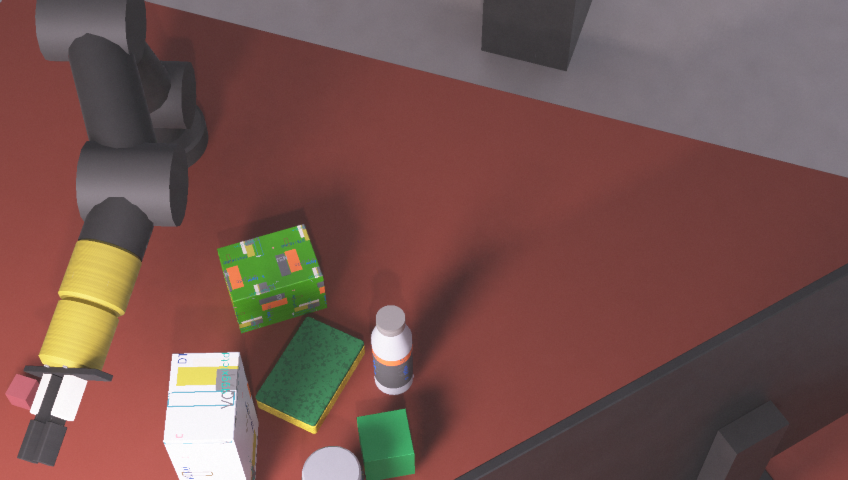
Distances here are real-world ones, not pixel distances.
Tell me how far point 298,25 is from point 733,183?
138.1 centimetres

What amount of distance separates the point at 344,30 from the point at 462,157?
3.916 ft

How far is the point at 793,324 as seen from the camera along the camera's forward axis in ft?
3.068

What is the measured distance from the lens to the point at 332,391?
1.347 m

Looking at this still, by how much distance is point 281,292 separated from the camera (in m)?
1.375

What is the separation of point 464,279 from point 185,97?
39.1cm

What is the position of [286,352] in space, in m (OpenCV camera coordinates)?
(-0.151, 0.123, 1.374)

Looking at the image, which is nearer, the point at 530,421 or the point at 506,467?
the point at 506,467

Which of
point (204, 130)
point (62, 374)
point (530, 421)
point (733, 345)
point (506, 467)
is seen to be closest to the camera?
point (506, 467)

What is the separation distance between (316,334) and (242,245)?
0.130 m

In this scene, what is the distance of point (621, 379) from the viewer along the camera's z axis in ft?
4.528

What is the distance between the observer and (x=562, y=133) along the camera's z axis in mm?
1572

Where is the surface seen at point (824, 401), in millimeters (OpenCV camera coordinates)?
(372, 150, 1164)

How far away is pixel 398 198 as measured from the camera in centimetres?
151.9

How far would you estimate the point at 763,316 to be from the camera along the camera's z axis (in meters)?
0.894

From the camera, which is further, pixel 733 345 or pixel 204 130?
pixel 204 130

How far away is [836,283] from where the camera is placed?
91.5cm

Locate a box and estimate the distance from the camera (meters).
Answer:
(211, 418), 1.182 meters
